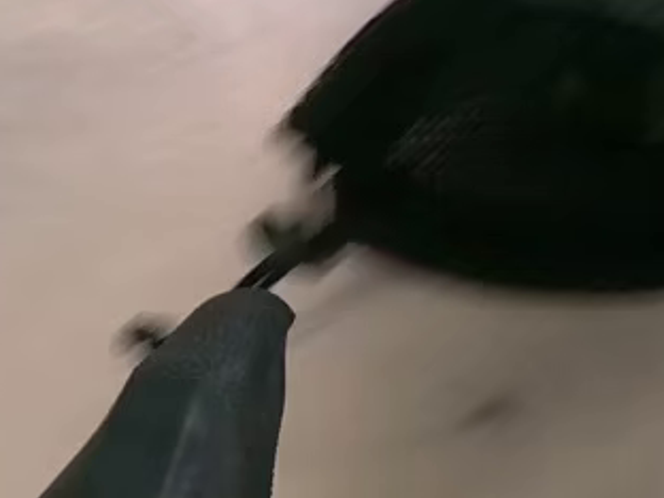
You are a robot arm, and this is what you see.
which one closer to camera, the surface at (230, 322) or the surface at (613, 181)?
the surface at (230, 322)

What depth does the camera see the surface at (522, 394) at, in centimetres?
12.2 cm

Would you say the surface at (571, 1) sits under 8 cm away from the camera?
no

